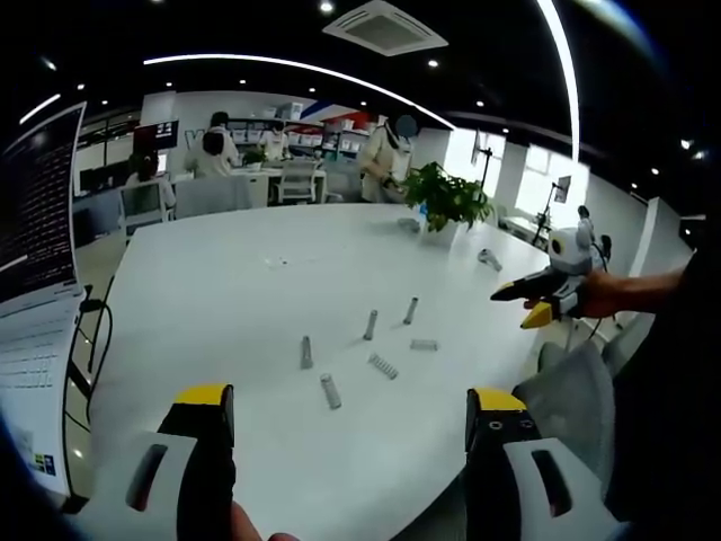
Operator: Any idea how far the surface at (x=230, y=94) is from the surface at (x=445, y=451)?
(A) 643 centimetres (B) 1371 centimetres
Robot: (A) 643 centimetres
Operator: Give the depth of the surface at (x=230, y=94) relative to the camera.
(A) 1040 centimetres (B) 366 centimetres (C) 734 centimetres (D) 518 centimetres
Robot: (B) 366 centimetres
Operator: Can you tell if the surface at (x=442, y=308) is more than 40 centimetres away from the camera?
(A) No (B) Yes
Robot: (B) Yes
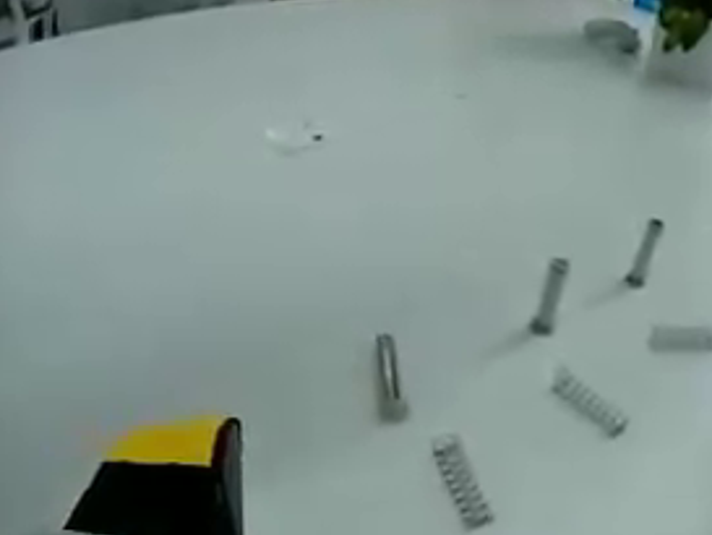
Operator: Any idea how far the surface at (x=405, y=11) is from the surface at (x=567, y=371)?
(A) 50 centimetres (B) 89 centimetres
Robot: (B) 89 centimetres
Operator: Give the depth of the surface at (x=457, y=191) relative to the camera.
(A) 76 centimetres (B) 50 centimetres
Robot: (B) 50 centimetres
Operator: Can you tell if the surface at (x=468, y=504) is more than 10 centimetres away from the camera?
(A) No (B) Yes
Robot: (B) Yes
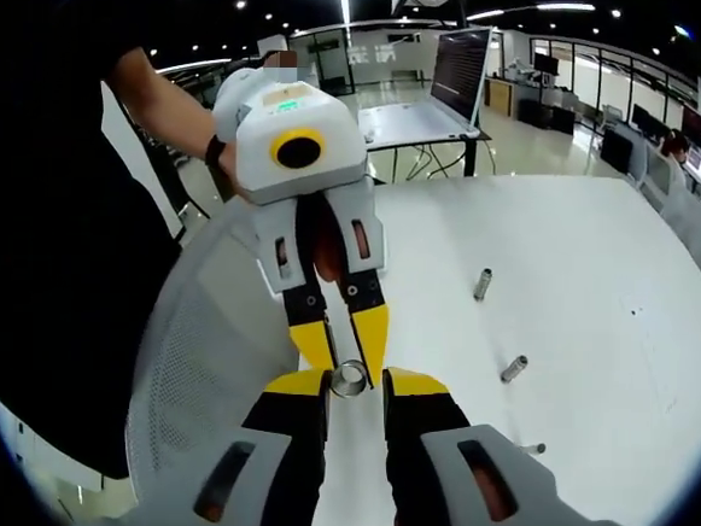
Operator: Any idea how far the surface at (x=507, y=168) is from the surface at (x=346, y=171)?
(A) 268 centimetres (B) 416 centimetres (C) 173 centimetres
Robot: (A) 268 centimetres
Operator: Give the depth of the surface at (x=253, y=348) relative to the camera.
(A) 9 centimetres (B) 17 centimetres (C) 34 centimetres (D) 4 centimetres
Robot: (C) 34 centimetres
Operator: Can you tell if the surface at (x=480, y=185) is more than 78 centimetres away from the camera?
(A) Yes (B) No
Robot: (B) No
